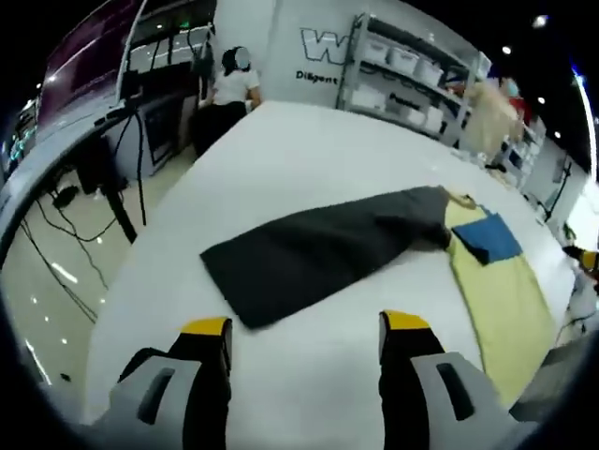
the spot at <342, 369> depth ... 115 mm
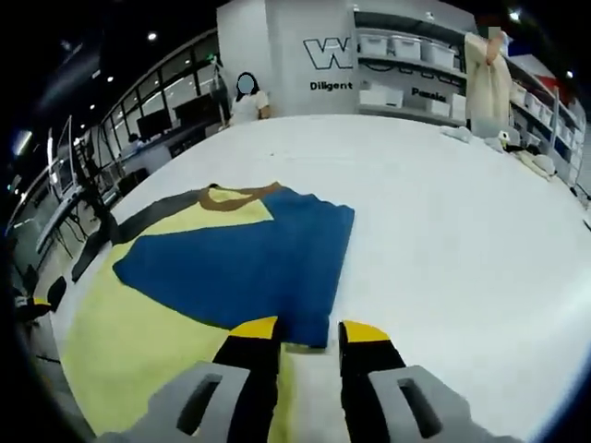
the spot at <325, 104> depth ... 2085 mm
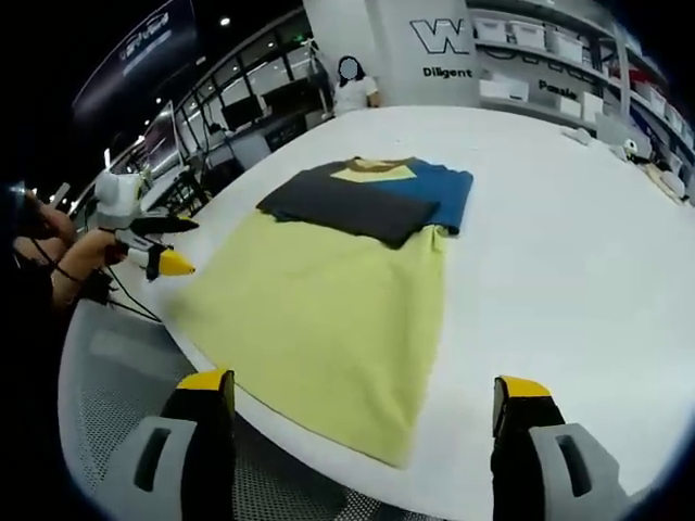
the spot at <375, 391> depth ... 154 mm
